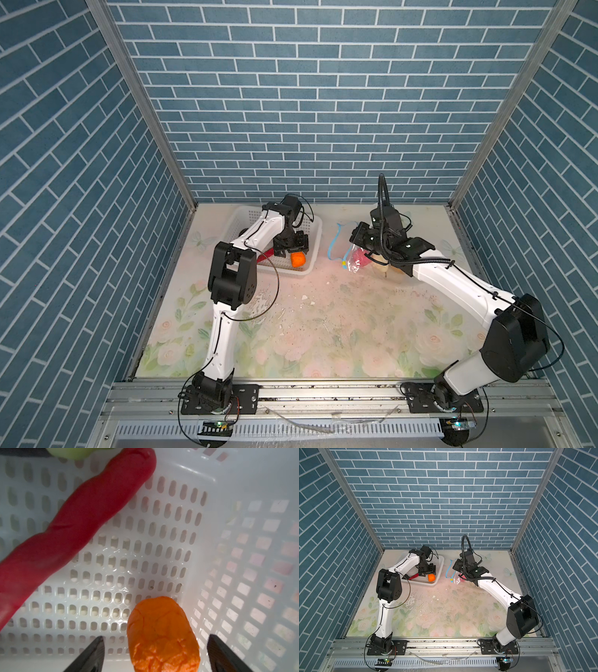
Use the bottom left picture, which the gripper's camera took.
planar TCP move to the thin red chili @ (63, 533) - Left by 2.3 in, up by 2.6 in
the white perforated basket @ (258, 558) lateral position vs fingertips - Right by 2.5 in
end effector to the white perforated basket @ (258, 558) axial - 0.5 in
